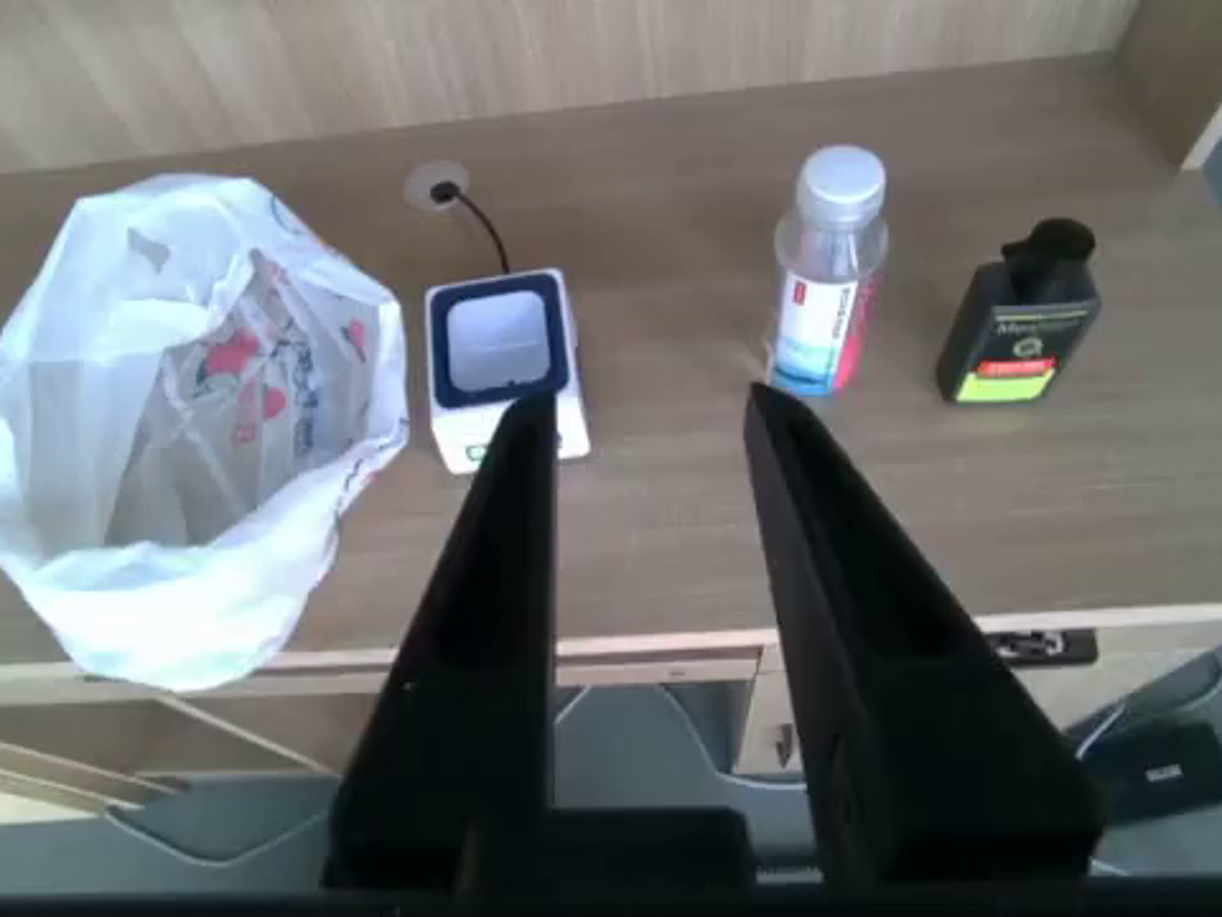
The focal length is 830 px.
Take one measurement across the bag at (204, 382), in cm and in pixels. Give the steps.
True size ~ 29.1 cm
Edges: (56, 630), (301, 222)
Apparent size = sqrt((301 - 56)**2 + (630 - 222)**2) = 476 px
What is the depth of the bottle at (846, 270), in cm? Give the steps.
True size ~ 4.9 cm
Edges: (784, 268), (880, 272)
Apparent size = sqrt((880 - 784)**2 + (272 - 268)**2) = 96 px
Depth = focal length * true size / apparent size = 830 * 4.9 / 96 = 42.4 cm
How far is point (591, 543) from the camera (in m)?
0.524
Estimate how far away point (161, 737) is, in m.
1.067
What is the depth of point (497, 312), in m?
0.548
